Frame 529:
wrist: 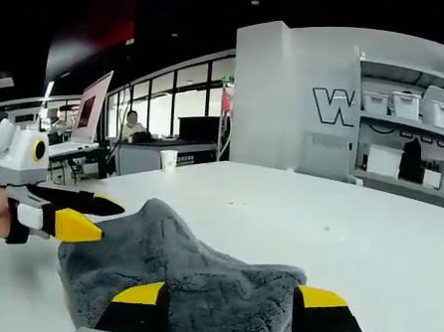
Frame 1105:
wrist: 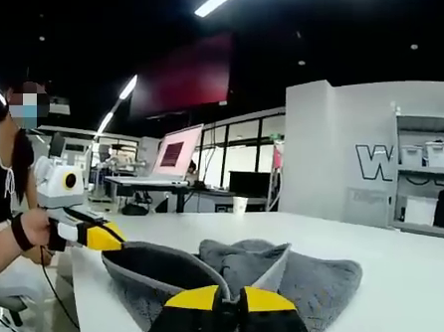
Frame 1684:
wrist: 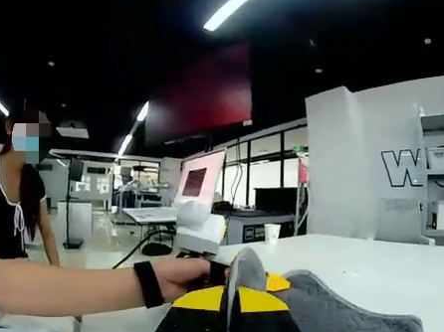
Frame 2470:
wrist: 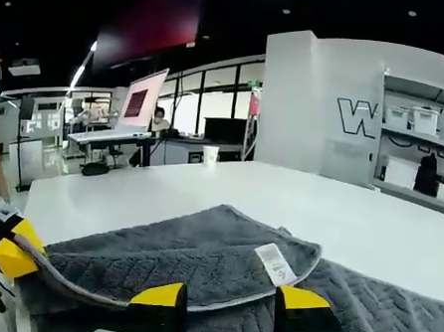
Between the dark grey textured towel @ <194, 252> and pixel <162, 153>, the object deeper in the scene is pixel <162, 153>.
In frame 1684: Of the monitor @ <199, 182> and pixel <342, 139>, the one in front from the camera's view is the monitor @ <199, 182>.
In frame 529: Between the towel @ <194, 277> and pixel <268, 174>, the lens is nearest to the towel @ <194, 277>.
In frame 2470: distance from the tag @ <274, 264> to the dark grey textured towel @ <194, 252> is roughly 0.09 m
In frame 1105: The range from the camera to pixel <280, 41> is 2.31 m.
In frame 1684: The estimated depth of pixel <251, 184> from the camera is 4.68 m.
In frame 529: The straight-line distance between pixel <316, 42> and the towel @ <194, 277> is 3.03 m.
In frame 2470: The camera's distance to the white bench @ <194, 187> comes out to 0.56 m.
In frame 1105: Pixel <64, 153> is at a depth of 4.95 m.
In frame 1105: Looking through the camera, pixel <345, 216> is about 2.27 m away.
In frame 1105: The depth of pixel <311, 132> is 2.70 m.
